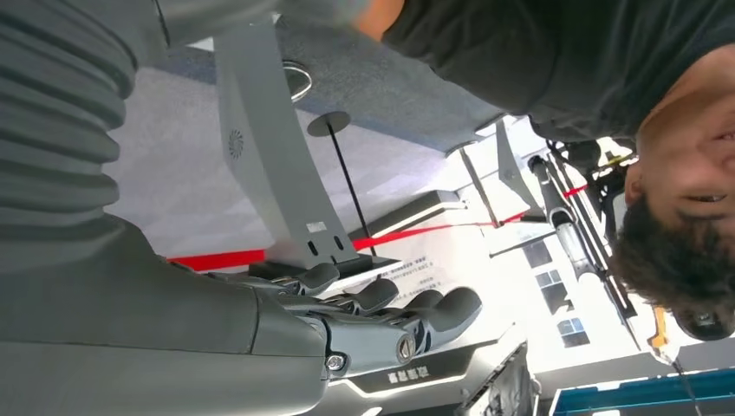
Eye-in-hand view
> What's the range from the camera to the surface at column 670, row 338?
In camera coordinates, the surface at column 670, row 338 has a depth of 134 centimetres.
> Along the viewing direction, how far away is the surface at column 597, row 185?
The estimated depth of the surface at column 597, row 185 from the camera is 152 centimetres.
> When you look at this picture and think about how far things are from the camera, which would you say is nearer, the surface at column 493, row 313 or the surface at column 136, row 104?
Comparing how far the surface at column 493, row 313 and the surface at column 136, row 104 are from the camera, the nearer is the surface at column 136, row 104.
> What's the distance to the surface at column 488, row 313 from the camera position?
The surface at column 488, row 313 has a depth from the camera of 408 centimetres.
